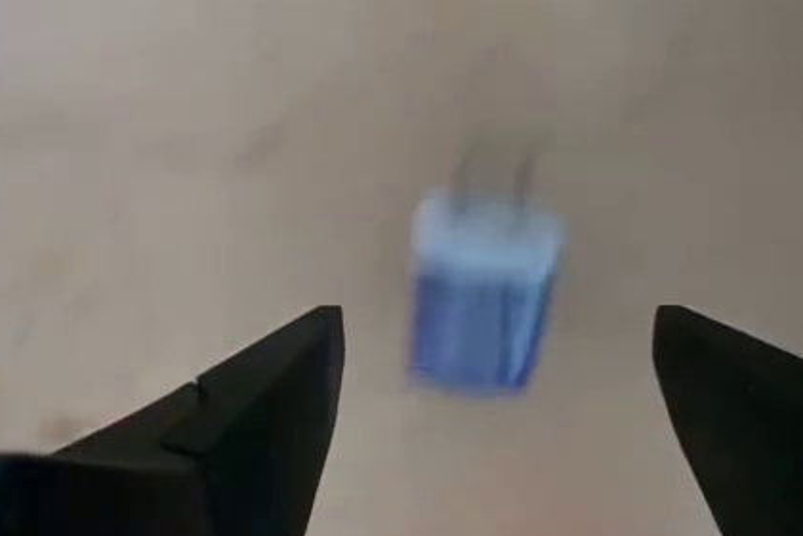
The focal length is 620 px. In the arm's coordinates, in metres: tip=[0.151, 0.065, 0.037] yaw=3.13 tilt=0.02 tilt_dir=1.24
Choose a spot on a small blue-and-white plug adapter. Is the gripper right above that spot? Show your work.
Small blue-and-white plug adapter: pixel (485, 292)
Spot straight below the gripper: (491, 288)
Error right in the image ≈ -0.002 m
Error up in the image ≈ -0.001 m
Image right, in the arm's axes = (cos(yaw), sin(yaw)) = (cos(3.13), sin(3.13)) = (-1.000, 0.012)
Image up, in the arm's axes = (-sin(yaw), cos(yaw)) = (-0.012, -1.000)
Move = error right × image right + error up × image up = -0.002 × (-1.000, 0.012) + (-0.001) × (-0.012, -1.000) = (0.002, 0.001) m
New position = tip + move = (0.151, 0.065) + (0.002, 0.001) = (0.153, 0.066) m
Length of the move = √(0.002² + 0.001²) = 0.002 m
Lined up (within 0.02 m)? 0.002 < 0.02, so yes
